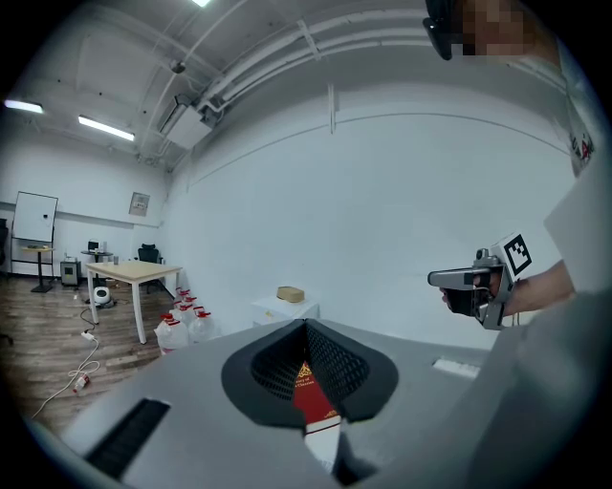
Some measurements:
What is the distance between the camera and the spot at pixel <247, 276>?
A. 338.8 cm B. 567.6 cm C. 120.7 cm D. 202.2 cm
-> C. 120.7 cm
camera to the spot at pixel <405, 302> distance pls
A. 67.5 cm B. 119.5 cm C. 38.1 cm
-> A. 67.5 cm
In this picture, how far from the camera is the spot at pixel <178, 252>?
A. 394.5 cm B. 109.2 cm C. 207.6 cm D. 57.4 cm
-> C. 207.6 cm
